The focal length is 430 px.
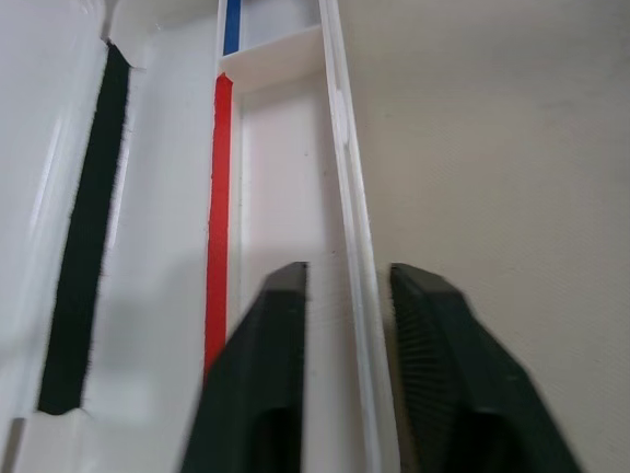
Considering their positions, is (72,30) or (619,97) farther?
(72,30)

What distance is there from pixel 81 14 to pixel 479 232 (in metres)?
0.155

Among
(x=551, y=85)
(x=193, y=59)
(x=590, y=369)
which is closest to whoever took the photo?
(x=590, y=369)

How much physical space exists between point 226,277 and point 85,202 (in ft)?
0.186

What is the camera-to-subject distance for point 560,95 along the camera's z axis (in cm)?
11.9

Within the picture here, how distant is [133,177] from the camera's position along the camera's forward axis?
5.94 inches

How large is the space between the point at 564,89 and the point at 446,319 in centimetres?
8.7

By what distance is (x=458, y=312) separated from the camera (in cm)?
7.4

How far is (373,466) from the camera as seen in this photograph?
0.080 meters

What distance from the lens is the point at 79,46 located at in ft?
0.502

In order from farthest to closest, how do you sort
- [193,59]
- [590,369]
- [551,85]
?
[193,59] → [551,85] → [590,369]

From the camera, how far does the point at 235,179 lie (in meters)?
0.137

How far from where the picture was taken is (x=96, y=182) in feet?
0.469

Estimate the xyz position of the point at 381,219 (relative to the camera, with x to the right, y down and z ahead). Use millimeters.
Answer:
(18, -5, 117)

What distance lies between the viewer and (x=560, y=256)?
10.1 cm

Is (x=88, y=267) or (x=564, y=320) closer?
(x=564, y=320)

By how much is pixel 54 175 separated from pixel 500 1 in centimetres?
15.3

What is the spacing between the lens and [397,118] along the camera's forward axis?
0.129 m

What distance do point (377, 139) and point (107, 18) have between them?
4.60 inches

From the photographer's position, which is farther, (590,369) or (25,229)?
(25,229)

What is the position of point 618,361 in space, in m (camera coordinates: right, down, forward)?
(0.065, 0.027, 0.089)

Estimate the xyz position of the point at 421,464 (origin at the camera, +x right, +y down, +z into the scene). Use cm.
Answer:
(1.8, 4.0, 7.3)
